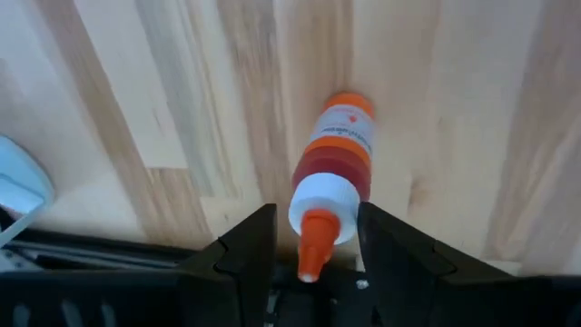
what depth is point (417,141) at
7.5 in
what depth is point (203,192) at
10.2 in
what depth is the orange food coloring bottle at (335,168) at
4.3 in
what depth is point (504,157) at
7.2 in
